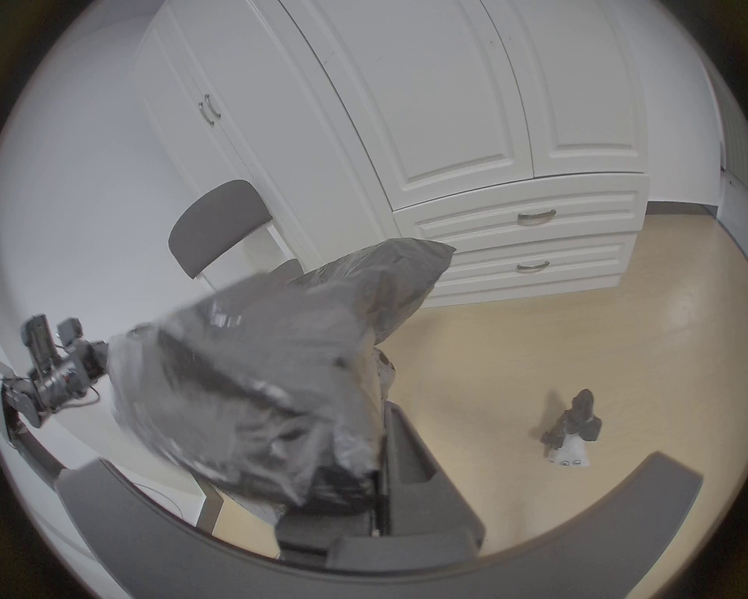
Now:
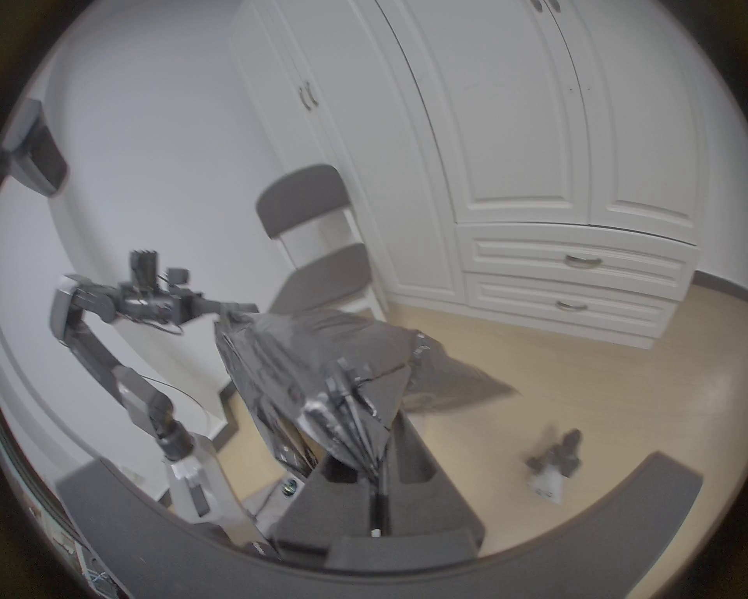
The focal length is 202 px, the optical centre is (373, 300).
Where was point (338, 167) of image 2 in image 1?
[252, 180]
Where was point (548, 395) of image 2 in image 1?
[537, 362]
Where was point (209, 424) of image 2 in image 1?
[190, 507]
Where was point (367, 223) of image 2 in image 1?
[295, 235]
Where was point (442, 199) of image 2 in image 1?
[371, 188]
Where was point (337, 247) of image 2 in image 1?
[269, 270]
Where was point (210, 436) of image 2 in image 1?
[196, 521]
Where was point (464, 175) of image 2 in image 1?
[390, 155]
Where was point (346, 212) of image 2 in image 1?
[270, 228]
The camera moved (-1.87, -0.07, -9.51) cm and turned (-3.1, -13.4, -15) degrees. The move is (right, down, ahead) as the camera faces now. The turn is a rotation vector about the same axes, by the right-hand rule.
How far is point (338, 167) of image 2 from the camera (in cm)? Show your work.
In image 1: (252, 180)
Lens distortion: too large to triangulate
Depth ≈ 72.0 cm
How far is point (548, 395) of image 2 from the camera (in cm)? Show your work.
In image 1: (537, 362)
Lens distortion: too large to triangulate
Depth ≈ 48.4 cm
